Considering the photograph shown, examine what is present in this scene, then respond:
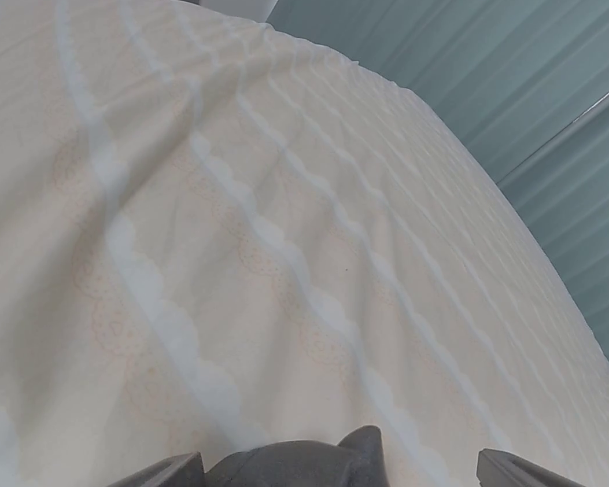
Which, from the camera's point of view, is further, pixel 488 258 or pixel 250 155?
pixel 488 258

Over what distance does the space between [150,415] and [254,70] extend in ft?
1.12

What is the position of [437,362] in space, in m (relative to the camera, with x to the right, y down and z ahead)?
(0.093, 0.081, 0.184)

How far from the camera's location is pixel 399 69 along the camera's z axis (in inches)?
53.63

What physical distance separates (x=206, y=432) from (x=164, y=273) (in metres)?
0.07

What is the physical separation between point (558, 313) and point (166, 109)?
2.400 feet

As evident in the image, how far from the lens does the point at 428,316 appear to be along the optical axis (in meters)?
0.21

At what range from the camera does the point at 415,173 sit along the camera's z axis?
0.41 metres

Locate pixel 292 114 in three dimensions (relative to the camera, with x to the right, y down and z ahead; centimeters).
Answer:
(-1.3, -13.4, 30.9)

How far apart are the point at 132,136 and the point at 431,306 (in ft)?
0.78

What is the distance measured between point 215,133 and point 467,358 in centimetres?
25.8

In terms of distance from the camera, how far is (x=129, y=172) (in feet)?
0.49

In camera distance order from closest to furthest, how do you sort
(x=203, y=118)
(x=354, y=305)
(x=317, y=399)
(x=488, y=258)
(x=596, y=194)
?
(x=317, y=399) < (x=354, y=305) < (x=203, y=118) < (x=488, y=258) < (x=596, y=194)

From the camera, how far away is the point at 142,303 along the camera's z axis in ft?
0.38

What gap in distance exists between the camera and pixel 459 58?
1.16 meters

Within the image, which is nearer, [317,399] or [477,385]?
[317,399]

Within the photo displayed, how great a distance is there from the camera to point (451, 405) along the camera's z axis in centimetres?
16.6

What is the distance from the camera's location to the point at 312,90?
0.40 metres

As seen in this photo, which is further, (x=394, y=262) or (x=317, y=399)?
(x=394, y=262)

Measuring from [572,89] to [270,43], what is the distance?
1.20 meters

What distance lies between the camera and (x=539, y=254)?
2.356 feet

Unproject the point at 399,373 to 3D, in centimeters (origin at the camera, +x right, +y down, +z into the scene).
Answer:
(5.6, 7.6, 16.0)

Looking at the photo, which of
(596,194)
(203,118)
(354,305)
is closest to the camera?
(354,305)
